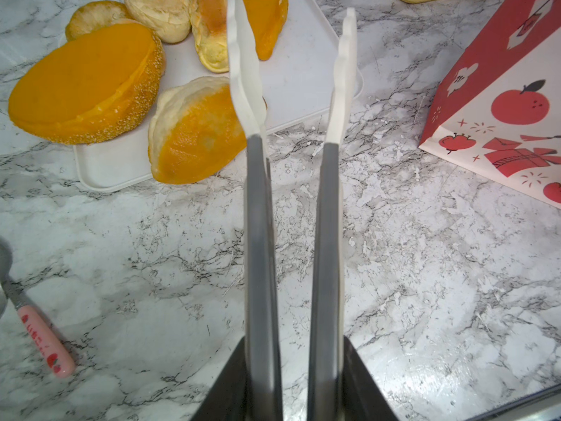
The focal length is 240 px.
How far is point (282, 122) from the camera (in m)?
0.32
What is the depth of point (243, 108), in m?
0.10
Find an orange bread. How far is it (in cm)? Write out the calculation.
Pixel: (83, 97)
Edge pixels: (14, 123), (164, 56)
Span in the image = √((164 - 14)² + (123 - 56)²) = 164 px
True span ≈ 16.8 cm
Depth = focal length · true span / span in the image = 240 · 16.8 / 164 = 24.6 cm
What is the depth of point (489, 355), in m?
0.24
